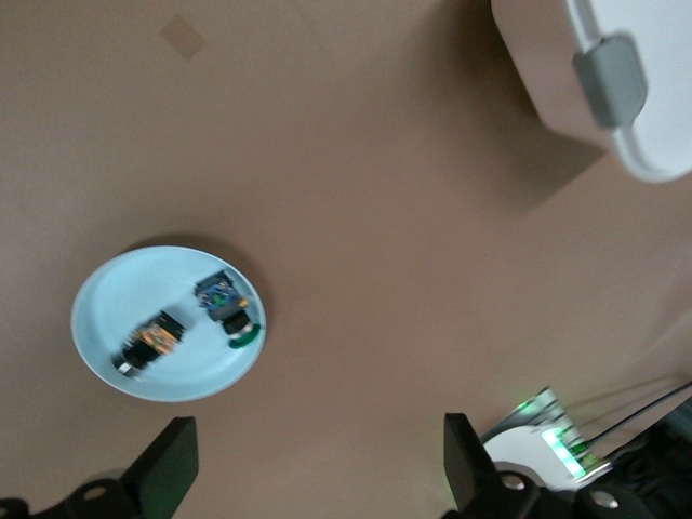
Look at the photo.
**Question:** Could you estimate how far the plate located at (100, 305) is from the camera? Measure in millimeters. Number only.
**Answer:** 422

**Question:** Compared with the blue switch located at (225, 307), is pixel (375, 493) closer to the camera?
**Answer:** no

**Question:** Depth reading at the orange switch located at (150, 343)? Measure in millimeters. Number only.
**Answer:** 420

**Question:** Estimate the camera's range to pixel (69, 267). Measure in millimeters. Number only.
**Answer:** 402

